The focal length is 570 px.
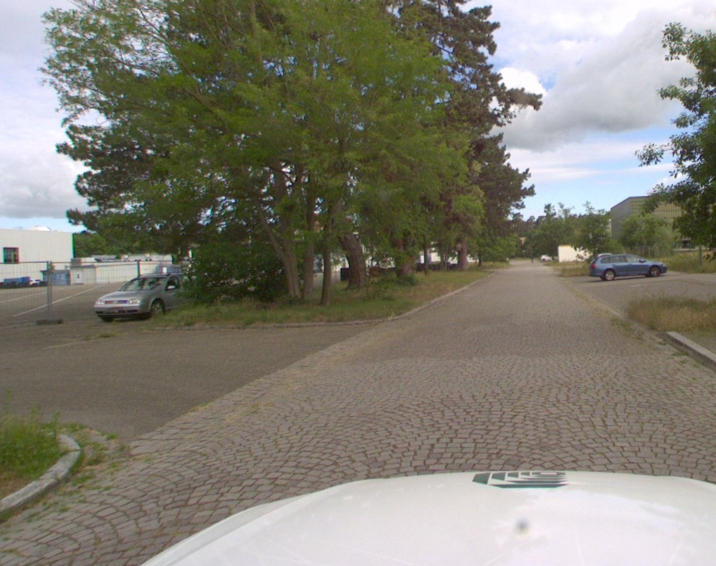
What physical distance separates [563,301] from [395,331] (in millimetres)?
7449

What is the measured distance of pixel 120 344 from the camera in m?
14.7

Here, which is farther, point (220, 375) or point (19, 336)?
point (19, 336)

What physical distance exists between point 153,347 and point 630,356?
10.0 m

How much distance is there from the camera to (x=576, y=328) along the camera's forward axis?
11.1 m

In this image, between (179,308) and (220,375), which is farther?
(179,308)

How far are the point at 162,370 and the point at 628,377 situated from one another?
24.0ft

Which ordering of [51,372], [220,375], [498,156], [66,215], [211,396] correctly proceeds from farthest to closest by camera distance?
[498,156] > [66,215] > [51,372] > [220,375] > [211,396]

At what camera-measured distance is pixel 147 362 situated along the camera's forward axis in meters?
11.3

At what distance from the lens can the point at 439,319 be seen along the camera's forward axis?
600 inches

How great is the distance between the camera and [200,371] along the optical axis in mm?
9969

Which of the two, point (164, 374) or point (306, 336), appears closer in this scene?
point (164, 374)

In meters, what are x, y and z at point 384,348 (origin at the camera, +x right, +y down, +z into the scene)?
(0.59, 1.18, 10.70)

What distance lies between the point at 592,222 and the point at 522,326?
1270 inches

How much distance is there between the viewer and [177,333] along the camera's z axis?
54.9 feet

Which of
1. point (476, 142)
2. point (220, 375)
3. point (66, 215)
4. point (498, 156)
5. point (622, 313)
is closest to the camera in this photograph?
point (220, 375)

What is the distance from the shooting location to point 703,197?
1088cm

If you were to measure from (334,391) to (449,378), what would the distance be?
4.62 feet

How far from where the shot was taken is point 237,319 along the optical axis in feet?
55.2

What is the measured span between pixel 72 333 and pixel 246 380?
11479 mm

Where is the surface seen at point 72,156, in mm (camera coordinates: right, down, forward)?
(-10059, -4732, 24660)

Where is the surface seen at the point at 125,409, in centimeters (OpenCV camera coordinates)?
(-258, 146, 783)

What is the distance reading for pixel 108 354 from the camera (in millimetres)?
12899
